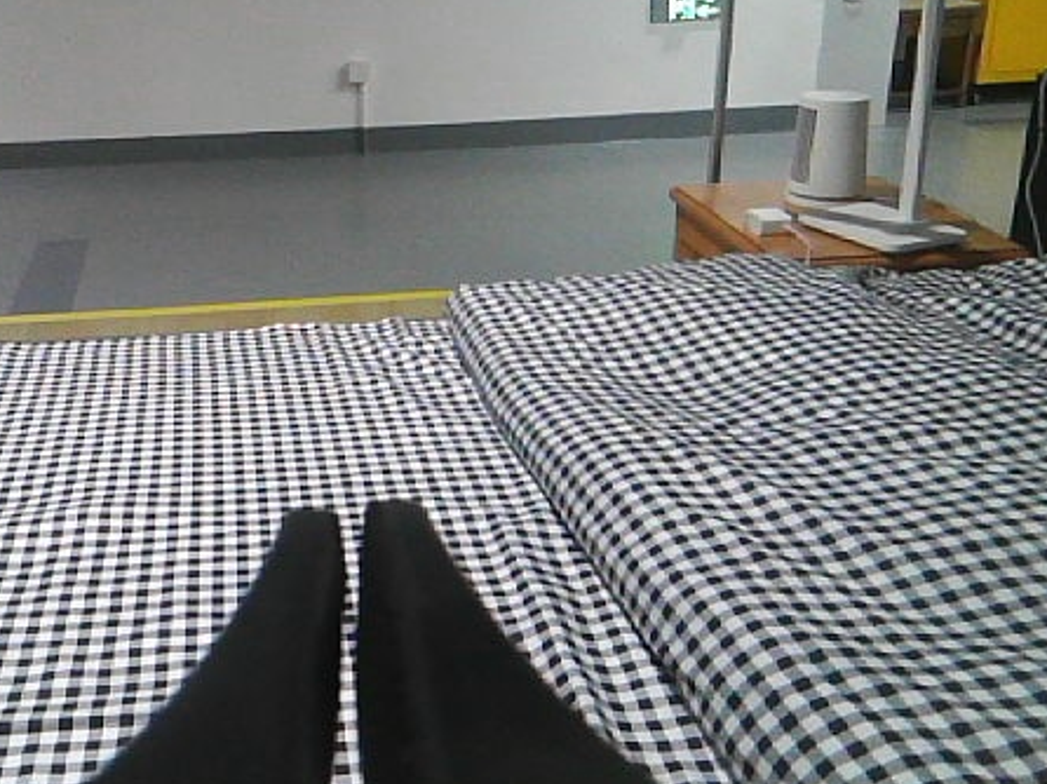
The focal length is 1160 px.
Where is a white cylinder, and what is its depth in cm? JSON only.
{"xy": [829, 170], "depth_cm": 197.5}
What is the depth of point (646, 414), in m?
1.101
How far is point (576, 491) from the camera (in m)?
1.018
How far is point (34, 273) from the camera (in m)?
3.390
